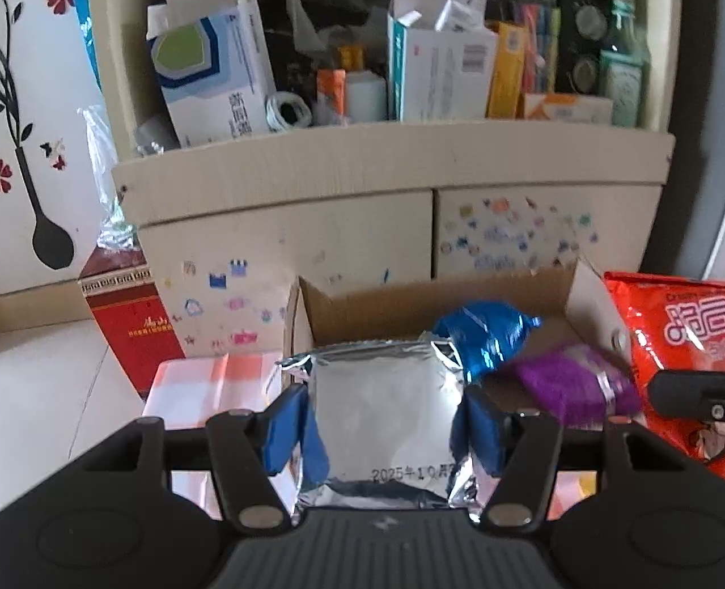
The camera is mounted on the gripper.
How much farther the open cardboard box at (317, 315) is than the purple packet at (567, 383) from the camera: 109 millimeters.
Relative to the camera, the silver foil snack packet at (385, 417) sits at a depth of 133 millimeters.
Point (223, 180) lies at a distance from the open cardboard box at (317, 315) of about 152 millimeters.
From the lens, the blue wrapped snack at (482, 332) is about 327 millimeters away.
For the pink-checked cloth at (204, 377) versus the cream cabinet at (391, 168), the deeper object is the pink-checked cloth.
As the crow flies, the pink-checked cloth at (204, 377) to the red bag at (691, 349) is 397 millimeters.
